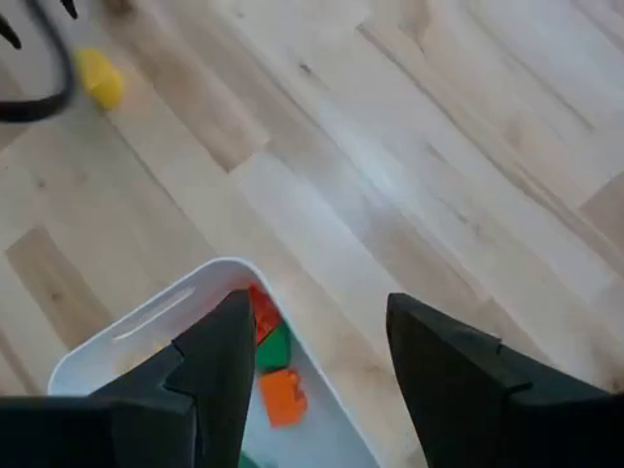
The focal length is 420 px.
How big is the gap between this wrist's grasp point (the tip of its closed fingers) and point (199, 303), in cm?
18.8

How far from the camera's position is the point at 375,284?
310mm

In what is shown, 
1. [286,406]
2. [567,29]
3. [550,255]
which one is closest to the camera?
[286,406]

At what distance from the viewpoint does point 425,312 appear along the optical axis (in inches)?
3.67

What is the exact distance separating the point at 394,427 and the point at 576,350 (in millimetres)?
135

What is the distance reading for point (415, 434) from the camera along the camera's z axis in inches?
11.47

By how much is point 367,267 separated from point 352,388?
86 mm

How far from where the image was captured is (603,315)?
300mm

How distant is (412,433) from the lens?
0.956 ft

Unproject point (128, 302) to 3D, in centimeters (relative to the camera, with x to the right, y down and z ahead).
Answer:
(-14.1, 5.2, 31.4)

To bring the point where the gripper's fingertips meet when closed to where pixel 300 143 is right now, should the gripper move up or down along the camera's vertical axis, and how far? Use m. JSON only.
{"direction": "up", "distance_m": 0.090}

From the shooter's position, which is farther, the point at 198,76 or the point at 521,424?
the point at 198,76

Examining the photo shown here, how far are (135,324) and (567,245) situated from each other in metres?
0.297

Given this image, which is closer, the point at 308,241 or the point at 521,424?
the point at 521,424

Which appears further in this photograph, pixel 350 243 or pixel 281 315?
pixel 350 243

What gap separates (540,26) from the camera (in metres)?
0.337

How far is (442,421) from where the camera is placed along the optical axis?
0.258 ft

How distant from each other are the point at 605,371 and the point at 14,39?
51.2 centimetres

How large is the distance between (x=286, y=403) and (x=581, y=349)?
0.671 feet

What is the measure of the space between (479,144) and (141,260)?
271 mm

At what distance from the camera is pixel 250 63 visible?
34.3cm

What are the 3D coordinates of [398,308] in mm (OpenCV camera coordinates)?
(20, 17, 99)

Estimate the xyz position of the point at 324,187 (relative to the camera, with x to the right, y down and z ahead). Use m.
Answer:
(0.009, -0.035, 0.323)

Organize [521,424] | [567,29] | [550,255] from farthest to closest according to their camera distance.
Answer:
[567,29], [550,255], [521,424]

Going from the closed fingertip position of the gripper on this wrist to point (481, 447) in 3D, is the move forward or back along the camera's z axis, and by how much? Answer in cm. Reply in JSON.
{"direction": "back", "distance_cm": 4.3}

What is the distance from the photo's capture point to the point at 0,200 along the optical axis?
331mm

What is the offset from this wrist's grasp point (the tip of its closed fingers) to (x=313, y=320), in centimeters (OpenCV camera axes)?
(-0.3, 4.3, 19.7)
